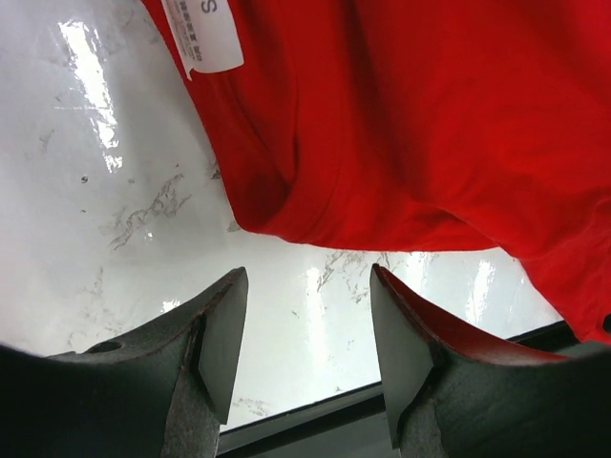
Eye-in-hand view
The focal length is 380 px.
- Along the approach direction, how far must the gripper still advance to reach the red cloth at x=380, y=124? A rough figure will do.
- 40mm.
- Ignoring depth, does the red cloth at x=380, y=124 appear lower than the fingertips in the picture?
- No.
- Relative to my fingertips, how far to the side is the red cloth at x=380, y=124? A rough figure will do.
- 28mm right.
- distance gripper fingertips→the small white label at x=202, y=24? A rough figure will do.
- 98mm.
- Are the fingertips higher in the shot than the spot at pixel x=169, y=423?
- Yes.
